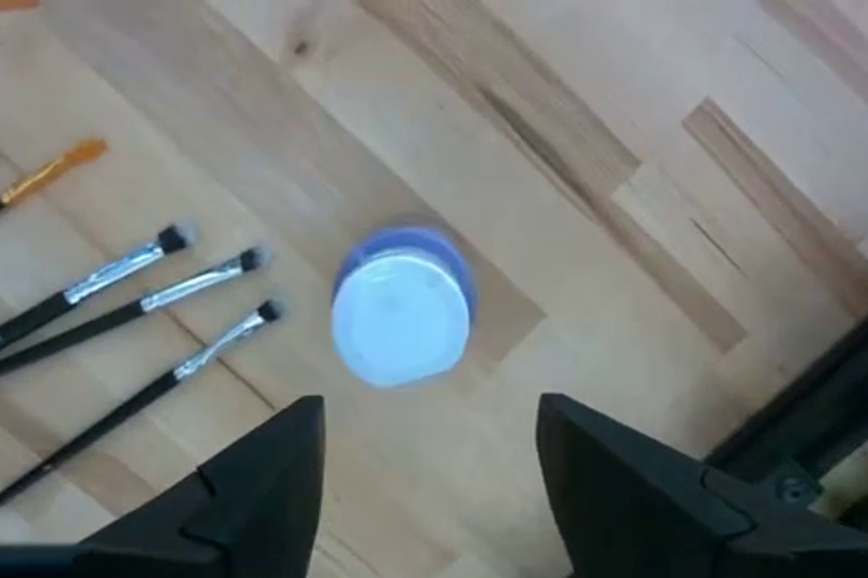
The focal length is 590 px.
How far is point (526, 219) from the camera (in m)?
0.205
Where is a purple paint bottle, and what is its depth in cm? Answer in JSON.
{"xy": [402, 307], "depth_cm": 11.3}
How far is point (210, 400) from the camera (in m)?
0.228
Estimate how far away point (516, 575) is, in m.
0.238
